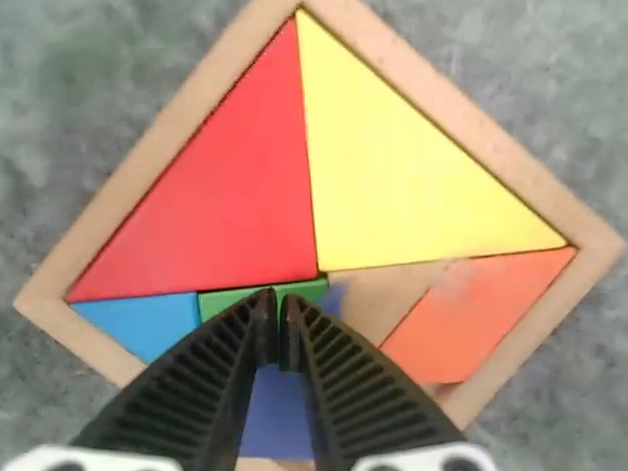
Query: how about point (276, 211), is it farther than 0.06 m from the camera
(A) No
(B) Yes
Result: (B)
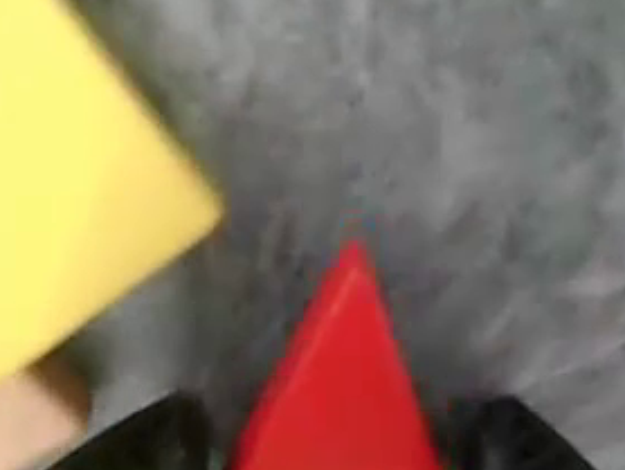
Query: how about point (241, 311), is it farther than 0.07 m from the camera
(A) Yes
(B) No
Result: (A)
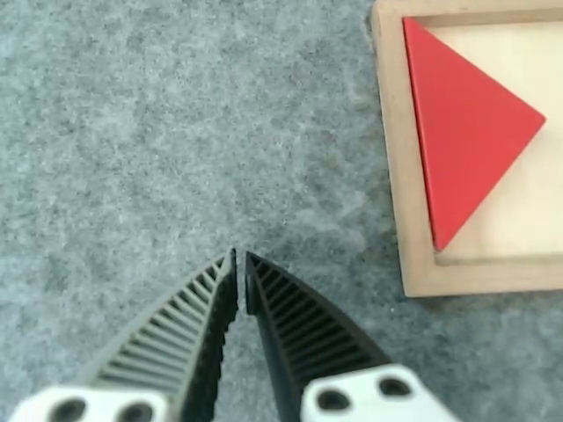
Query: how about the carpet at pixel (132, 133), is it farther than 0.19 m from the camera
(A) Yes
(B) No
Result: (B)
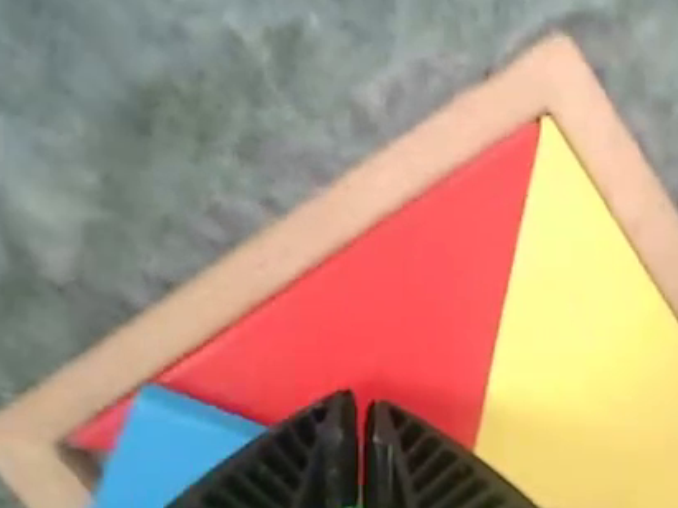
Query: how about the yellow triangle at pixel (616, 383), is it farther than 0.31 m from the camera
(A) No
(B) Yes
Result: (A)
